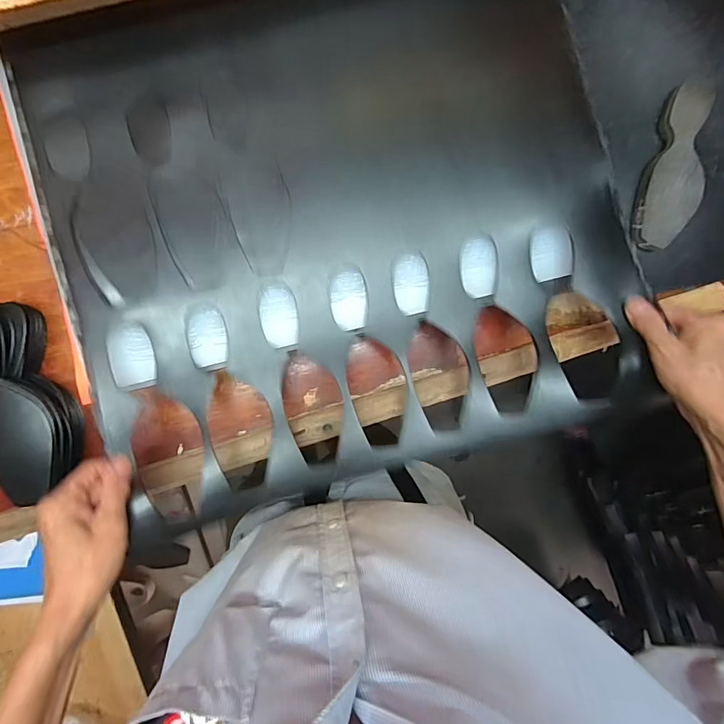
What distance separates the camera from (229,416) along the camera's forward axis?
1.726 feet

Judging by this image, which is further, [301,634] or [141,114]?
[141,114]

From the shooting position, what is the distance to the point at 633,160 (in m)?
0.557

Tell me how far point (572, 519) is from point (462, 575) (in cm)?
145.8

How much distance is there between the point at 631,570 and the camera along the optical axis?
4.594 feet

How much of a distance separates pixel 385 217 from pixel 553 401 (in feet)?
0.875

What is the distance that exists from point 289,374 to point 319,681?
318 millimetres

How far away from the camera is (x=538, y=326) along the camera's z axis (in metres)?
0.488

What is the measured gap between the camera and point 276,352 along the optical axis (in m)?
0.476

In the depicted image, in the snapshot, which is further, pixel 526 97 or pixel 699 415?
pixel 526 97

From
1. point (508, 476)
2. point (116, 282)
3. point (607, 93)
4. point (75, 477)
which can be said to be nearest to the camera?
point (75, 477)

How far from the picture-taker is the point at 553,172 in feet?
1.569

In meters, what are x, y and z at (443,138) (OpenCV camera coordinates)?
(0.088, -0.244, 0.472)

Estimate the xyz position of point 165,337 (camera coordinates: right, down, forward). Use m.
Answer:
(-0.207, -0.027, 0.453)

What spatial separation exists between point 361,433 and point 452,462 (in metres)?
1.208

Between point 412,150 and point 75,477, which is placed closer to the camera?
point 75,477

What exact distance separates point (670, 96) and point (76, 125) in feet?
2.252

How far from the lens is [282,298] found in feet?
1.541

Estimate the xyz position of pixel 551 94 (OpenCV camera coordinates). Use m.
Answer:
(0.204, -0.289, 0.472)

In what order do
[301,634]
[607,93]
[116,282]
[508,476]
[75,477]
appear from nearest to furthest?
1. [301,634]
2. [75,477]
3. [116,282]
4. [607,93]
5. [508,476]

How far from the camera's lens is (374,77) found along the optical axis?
1.499 ft

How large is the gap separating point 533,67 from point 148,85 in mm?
407

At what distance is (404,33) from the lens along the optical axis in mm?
452
